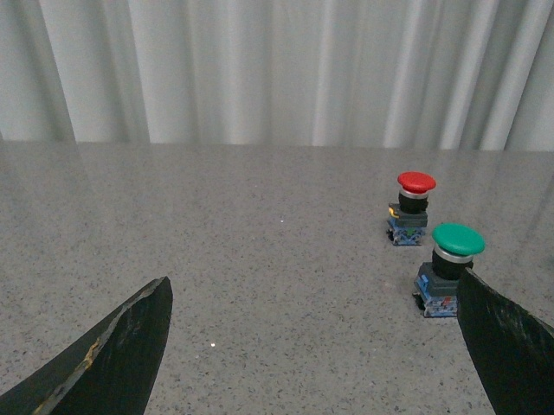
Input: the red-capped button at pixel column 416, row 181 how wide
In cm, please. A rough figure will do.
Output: approx. 4 cm
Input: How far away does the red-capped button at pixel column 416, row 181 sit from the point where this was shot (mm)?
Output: approx. 356 mm
